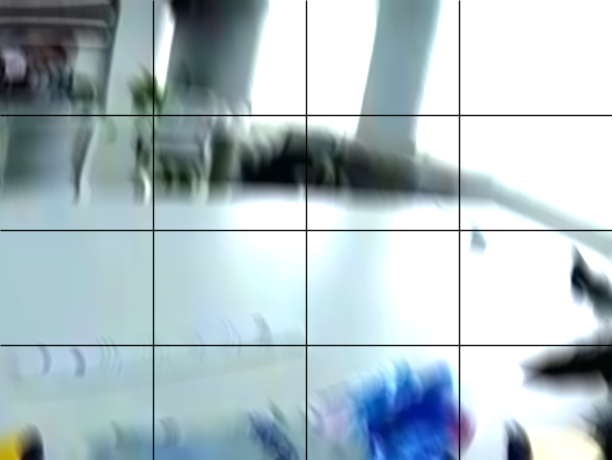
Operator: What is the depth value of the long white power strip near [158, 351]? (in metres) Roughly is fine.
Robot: 0.4 meters
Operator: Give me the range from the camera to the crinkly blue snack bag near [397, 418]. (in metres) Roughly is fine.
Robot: 0.3 meters
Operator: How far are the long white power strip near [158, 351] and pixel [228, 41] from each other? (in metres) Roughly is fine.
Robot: 5.1 meters
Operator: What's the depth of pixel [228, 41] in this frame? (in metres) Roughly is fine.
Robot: 4.7 meters
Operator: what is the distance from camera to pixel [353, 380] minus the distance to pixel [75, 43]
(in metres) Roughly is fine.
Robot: -4.5 meters
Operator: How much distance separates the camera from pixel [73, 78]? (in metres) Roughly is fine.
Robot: 5.0 meters
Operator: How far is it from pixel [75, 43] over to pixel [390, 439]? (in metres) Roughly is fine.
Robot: 6.4 meters
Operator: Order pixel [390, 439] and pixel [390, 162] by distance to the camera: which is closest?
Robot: pixel [390, 439]
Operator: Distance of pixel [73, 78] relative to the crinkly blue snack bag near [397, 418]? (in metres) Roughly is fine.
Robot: 6.3 meters
